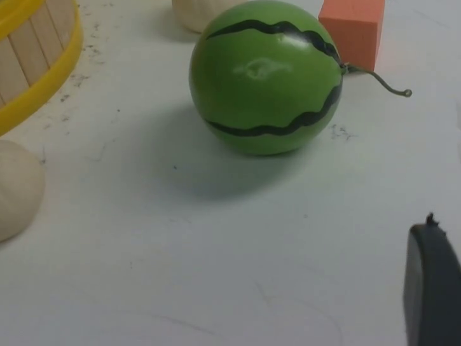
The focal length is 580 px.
I'm about to grab the green ball at pixel <266, 76>. How wide is it?
[A] 0.018 metres [B] 0.069 metres [C] 0.035 metres [D] 0.009 metres
=> [B] 0.069 metres
What is the true 3D distance from the green ball at pixel <266, 76> to the orange block at pixel <350, 17>?
[A] 0.163 metres [B] 0.092 metres
=> [B] 0.092 metres
Where along the depth axis is the orange block at pixel <350, 17>, counting from the camera?
[A] 0.317 metres [B] 0.084 metres [C] 0.163 metres [D] 0.043 metres
=> [A] 0.317 metres
